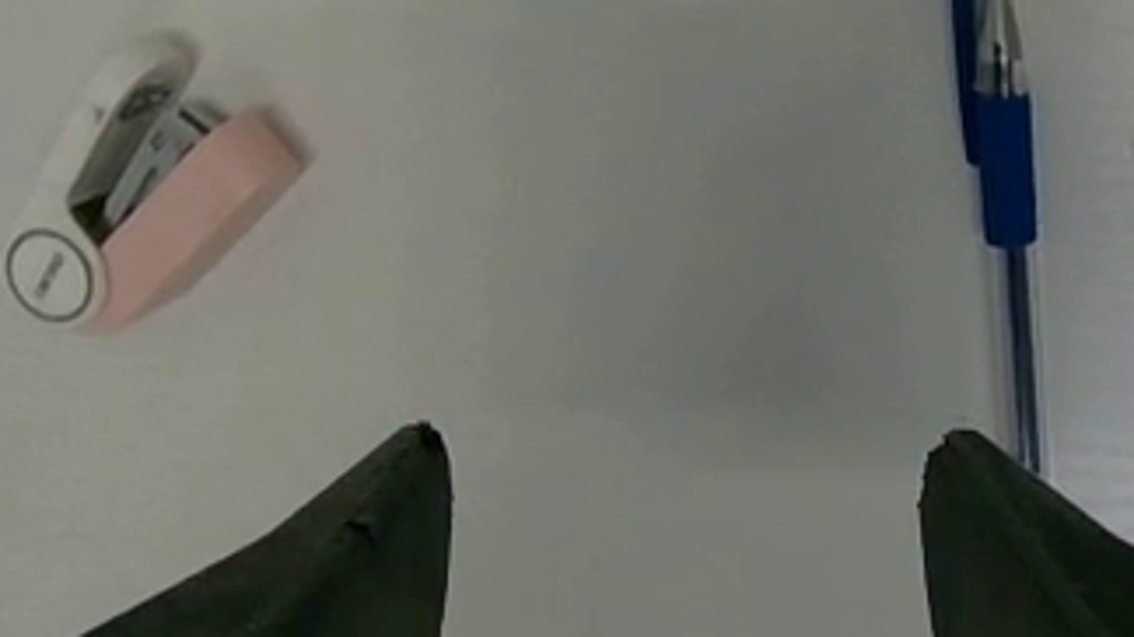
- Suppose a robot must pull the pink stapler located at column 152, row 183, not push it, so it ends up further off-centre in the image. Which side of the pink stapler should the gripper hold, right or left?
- left
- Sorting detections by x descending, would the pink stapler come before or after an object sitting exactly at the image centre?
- after
